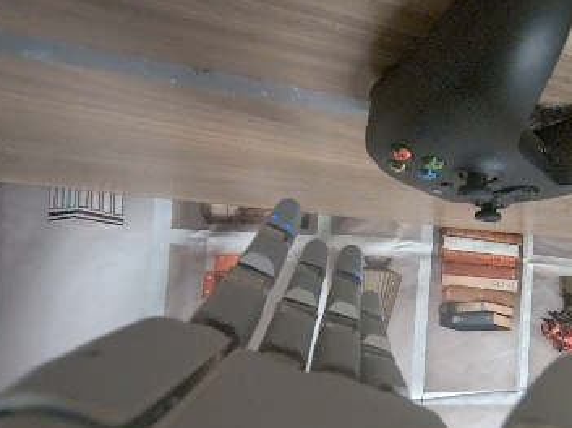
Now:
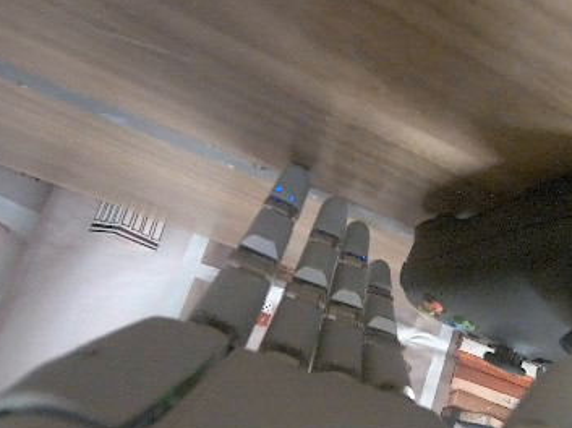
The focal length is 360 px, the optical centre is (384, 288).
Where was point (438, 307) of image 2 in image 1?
[406, 153]
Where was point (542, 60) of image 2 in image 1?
out of view
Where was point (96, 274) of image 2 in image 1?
[70, 264]
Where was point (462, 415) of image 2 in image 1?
[458, 307]
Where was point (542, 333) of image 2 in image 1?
[501, 140]
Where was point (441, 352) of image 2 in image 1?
[427, 255]
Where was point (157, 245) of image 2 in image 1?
[123, 220]
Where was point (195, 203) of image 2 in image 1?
[147, 151]
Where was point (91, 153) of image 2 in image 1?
[23, 117]
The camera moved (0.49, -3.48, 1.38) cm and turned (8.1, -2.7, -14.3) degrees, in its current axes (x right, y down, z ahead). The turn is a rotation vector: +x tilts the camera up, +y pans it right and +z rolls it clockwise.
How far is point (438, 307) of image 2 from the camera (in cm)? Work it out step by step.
Same point in image 1: (406, 153)
Lens distortion: small, but non-square pixels can throw off triangulation
Depth ≈ 14.9 cm
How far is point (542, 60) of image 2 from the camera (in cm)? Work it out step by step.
Same point in image 1: out of view, so can't triangulate
Depth ≈ 8.1 cm
